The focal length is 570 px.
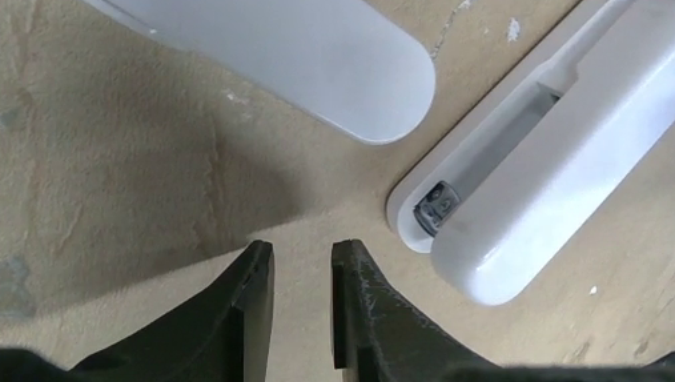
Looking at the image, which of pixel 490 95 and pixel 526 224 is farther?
pixel 490 95

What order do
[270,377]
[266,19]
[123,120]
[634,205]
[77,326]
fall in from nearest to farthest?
[266,19] → [123,120] → [77,326] → [270,377] → [634,205]

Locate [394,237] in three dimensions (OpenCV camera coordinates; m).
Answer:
(0.019, 0.015, 0.187)

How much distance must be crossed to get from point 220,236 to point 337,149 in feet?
0.127

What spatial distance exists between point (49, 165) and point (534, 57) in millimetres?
135

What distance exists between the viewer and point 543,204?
14.9 cm

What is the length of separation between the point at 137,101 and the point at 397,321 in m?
0.072

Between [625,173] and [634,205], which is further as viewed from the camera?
[634,205]

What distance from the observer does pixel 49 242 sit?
5.05 inches

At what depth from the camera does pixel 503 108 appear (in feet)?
0.548

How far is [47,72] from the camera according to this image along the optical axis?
110mm

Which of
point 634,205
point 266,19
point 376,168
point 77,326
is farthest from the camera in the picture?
point 634,205

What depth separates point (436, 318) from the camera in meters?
0.222

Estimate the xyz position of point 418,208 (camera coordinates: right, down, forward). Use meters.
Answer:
(0.024, 0.005, 0.172)

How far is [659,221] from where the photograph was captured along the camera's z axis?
28.2cm

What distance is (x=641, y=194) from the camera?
259 millimetres

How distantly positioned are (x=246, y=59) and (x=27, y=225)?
0.222 feet

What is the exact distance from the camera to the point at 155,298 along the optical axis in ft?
0.494

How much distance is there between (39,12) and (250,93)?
0.047m

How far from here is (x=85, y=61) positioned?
0.113 meters

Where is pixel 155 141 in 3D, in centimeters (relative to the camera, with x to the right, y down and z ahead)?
(-4.1, -1.1, 12.9)

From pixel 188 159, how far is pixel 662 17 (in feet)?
0.438

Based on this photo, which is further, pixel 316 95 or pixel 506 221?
pixel 506 221
